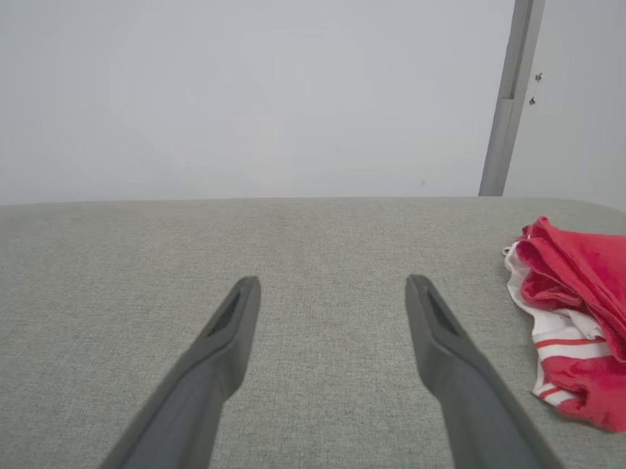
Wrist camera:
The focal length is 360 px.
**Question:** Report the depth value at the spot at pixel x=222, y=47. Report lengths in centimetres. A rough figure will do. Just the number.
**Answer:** 52

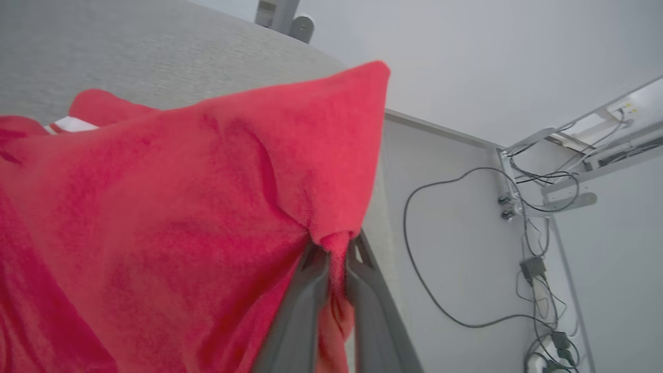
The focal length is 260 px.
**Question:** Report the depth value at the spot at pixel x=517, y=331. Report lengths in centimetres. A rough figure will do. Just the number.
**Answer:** 71

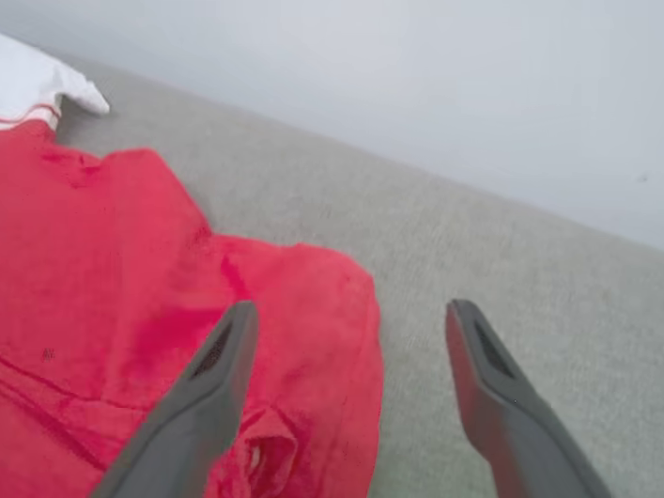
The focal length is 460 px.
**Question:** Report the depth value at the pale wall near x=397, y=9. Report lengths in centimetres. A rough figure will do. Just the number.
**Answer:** 38

